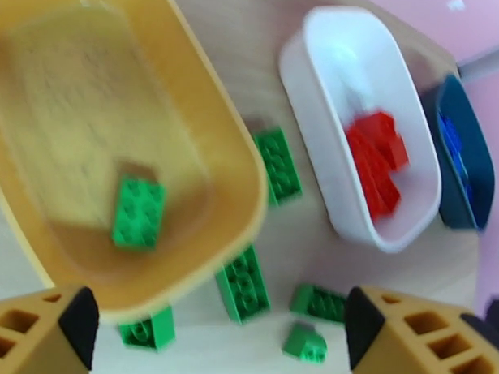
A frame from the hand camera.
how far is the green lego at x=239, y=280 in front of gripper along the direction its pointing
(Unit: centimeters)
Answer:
11.9 centimeters.
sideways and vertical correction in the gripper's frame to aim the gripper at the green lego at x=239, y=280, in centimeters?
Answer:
Right by 1.5 centimeters, down by 13.4 centimeters.
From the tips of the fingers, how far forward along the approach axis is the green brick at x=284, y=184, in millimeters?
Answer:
185 millimeters.
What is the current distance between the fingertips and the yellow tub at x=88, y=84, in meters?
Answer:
0.216 meters.
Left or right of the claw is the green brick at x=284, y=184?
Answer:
Right.
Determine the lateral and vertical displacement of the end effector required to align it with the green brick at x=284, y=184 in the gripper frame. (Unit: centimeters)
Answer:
Right by 5.6 centimeters, down by 8.6 centimeters.
